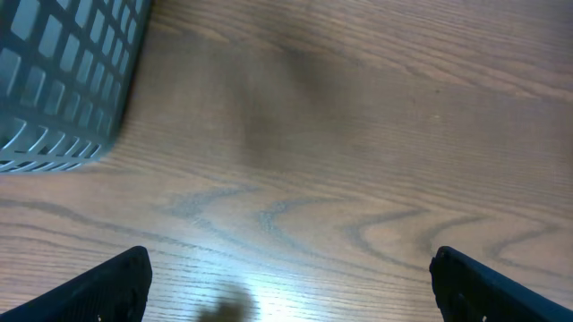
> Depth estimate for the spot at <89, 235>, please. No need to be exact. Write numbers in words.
three hundred twenty-eight millimetres
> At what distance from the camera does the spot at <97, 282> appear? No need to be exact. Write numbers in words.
seventy-four millimetres
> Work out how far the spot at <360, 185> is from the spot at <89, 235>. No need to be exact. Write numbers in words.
three hundred twenty-six millimetres
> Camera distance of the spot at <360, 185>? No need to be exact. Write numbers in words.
three hundred sixty-nine millimetres
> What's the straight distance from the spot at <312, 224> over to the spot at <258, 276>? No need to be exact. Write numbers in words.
eighty-eight millimetres
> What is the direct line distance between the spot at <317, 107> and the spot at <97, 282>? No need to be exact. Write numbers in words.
three hundred thirty-one millimetres
